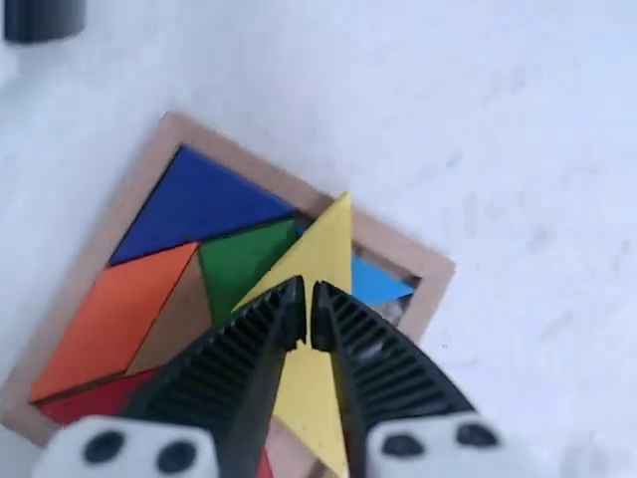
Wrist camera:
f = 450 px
estimated 3D distance, the spot at [527, 288] to the spot at [134, 112]	17.7 centimetres
the yellow triangle seen at [318, 250] to the square wooden tray seen at [260, 174] straight line	4.0 centimetres
lens-to-yellow triangle seen at [318, 250] distance	16.8 centimetres
distance camera to the spot at [160, 292]	16.9 centimetres
the square wooden tray seen at [260, 174] depth estimate	18.1 centimetres
